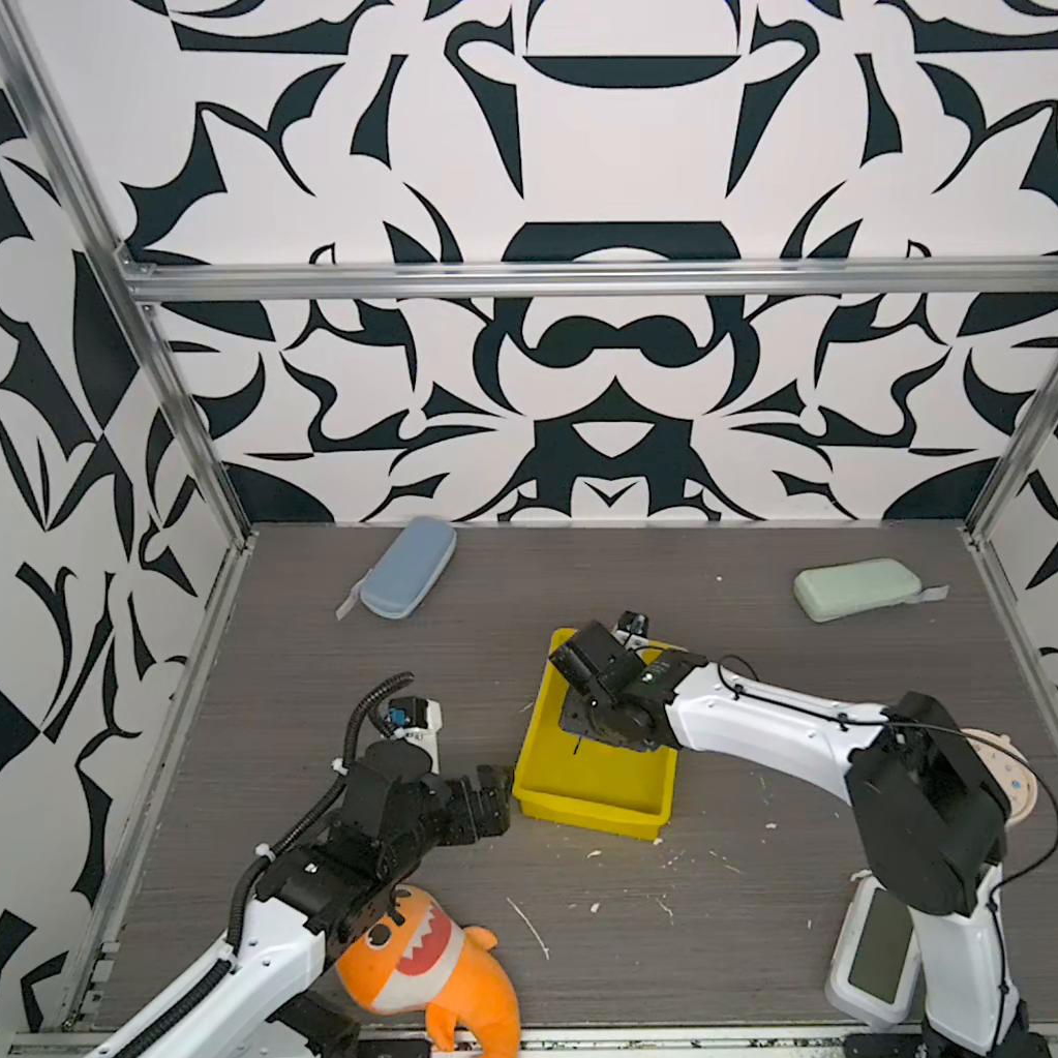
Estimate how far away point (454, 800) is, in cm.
73.9
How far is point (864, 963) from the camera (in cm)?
79.6
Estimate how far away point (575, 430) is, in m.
1.156
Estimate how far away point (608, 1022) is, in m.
0.793
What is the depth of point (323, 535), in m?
1.254
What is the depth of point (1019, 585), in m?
1.184
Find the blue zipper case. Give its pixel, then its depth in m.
(399, 579), 1.139 m
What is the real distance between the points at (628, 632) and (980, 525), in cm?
72.6
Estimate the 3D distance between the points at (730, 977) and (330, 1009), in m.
0.401
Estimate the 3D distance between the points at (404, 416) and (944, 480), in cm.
82.6
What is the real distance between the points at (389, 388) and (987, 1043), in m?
0.999
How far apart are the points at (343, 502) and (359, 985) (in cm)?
74.6
